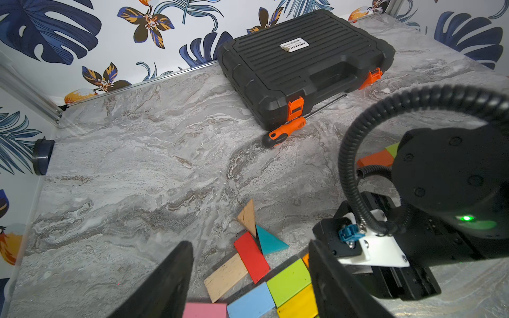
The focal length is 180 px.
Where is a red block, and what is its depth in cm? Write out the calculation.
Location: (251, 256)
Endpoints: (243, 262), (261, 252)
Size in pixels = √((261 - 243)² + (262 - 252)²) = 21 px
Actual size ≈ 3.0 cm
Distance from the camera = focal length · actual size / size in pixels = 180 · 3.0 / 21 = 25.7 cm
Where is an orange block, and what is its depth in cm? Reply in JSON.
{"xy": [382, 158], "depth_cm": 33.6}
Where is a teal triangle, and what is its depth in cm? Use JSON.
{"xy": [271, 244], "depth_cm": 27.2}
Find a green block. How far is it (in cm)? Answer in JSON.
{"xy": [292, 279], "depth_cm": 25.2}
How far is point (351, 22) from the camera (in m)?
0.689
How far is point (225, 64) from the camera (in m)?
0.467
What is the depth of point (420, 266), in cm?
18.2
